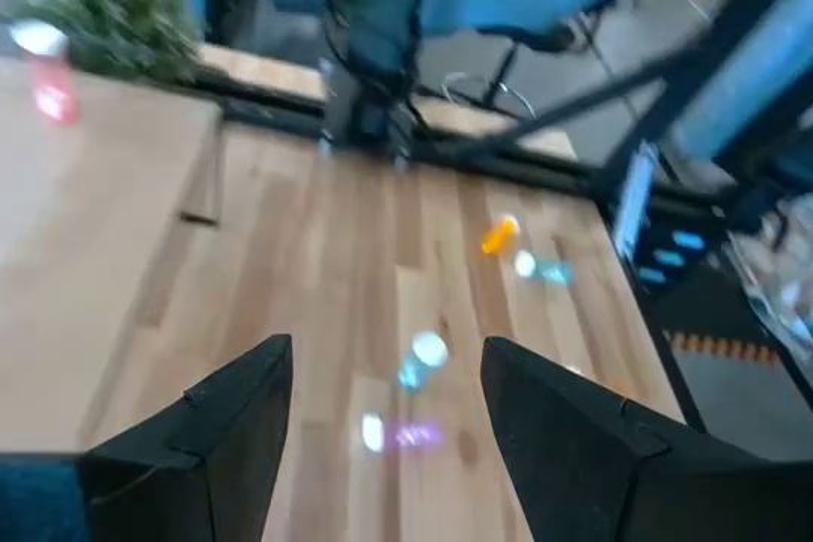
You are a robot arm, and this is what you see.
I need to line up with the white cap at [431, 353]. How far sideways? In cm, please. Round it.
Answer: right: 6cm
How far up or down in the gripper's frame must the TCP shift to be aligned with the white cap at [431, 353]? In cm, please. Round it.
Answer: down: 15cm
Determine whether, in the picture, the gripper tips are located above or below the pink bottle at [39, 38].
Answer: below
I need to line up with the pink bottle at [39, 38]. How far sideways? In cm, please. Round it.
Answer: left: 22cm
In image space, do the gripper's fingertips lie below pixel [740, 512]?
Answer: no
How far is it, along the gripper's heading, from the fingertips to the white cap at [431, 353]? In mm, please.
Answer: approx. 272mm
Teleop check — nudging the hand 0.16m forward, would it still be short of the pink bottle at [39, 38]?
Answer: yes
